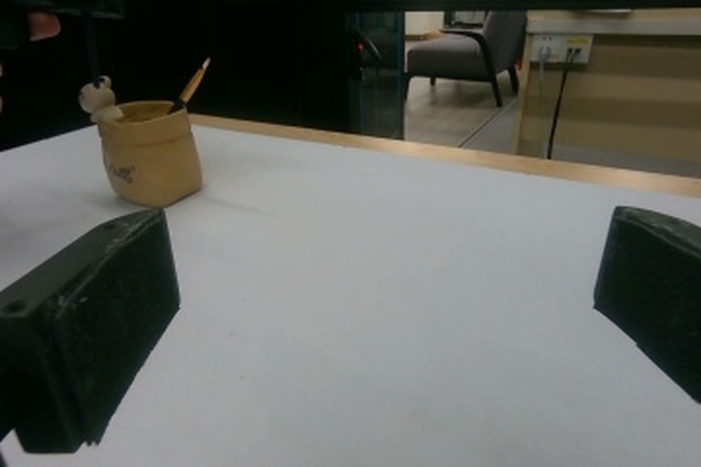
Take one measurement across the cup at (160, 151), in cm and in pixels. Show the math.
True size ≈ 7.5 cm
Endpoints: (106, 165), (193, 143)
Size in pixels = √((193 − 106)² + (165 − 143)²) = 90 px
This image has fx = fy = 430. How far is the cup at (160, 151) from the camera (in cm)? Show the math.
Distance = focal length × true size / size in pixels = 430 × 7.5 / 90 = 35.8 cm
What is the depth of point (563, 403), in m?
0.184
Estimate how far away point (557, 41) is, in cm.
133.4
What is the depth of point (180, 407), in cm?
19.4
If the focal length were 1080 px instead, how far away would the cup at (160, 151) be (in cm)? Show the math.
Distance = focal length × true size / size in pixels = 1080 × 7.5 / 90 = 90.0 cm
